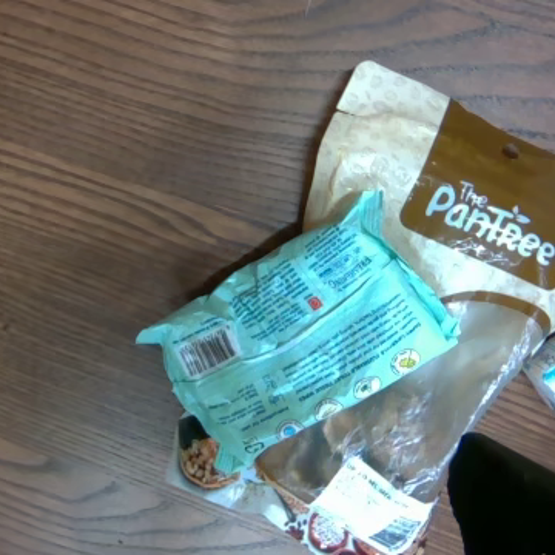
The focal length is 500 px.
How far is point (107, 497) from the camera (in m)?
0.285
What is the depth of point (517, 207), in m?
0.205
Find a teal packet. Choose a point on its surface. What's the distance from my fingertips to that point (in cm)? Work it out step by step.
Where the fingertips would meet: at (200, 456), depth ≈ 9.5 cm
Teal packet: at (321, 322), depth ≈ 21.5 cm
Forward = object depth - fingertip depth = 21.5 - 9.5 = 12.0 cm
Right of the fingertips ≈ 5.1 cm
Down from the fingertips ≈ -1.5 cm
Straight-line distance = √(forward² + right² + down²) = √(12.0² + 5.1² + (-1.5)²) = 13.1 cm
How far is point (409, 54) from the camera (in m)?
0.235
